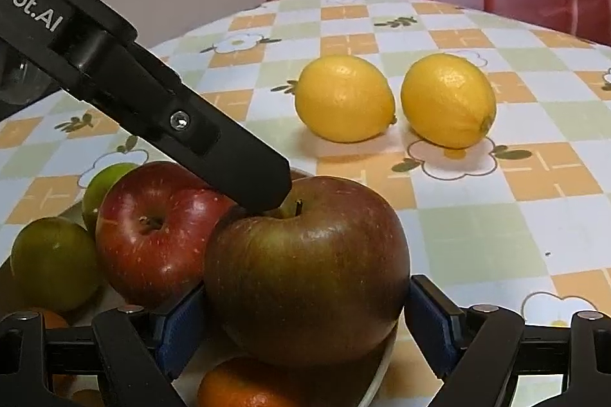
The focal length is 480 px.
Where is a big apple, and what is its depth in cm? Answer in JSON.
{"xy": [307, 281], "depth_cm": 11.5}
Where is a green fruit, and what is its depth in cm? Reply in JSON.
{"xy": [53, 262], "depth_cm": 19.2}
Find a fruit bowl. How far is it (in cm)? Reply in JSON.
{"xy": [336, 389], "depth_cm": 15.0}
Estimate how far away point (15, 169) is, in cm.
35.0
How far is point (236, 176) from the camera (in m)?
0.128
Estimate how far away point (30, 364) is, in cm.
6.6
